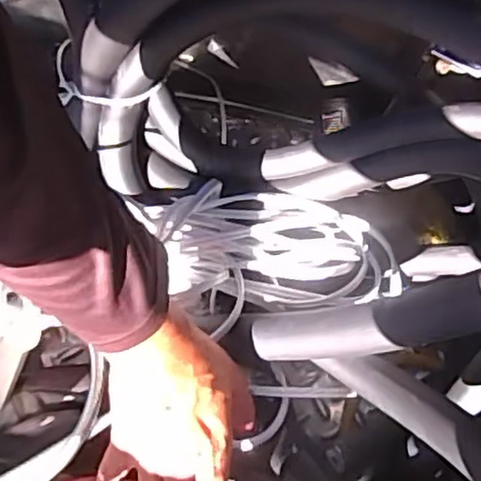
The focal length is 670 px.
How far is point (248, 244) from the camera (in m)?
0.54
